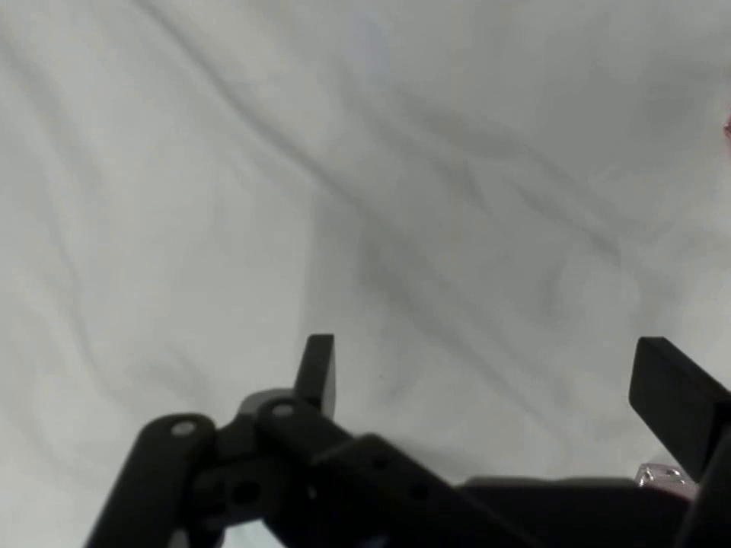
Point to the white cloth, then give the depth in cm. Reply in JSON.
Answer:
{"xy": [195, 229], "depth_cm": 23.1}

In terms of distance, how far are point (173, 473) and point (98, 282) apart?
6.39 inches

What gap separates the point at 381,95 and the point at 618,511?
6.87 inches

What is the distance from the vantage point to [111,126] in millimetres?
221

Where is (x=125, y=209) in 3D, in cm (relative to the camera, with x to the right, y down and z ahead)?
(-9.7, -2.6, 22.8)

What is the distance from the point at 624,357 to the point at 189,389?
19.4 centimetres

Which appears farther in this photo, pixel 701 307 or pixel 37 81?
pixel 701 307

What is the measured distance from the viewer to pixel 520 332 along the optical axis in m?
0.244

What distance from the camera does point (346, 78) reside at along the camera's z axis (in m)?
0.219

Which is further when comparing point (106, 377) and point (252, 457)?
point (106, 377)

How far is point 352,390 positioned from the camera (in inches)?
9.77

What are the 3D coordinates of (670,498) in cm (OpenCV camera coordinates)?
(5.0, 3.7, 9.0)

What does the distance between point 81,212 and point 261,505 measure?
0.532 ft

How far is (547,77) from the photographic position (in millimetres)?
221

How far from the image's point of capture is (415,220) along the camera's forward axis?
0.762 ft

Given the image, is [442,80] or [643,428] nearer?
[442,80]

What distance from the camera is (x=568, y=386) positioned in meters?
0.251

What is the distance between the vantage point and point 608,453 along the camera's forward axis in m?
0.259
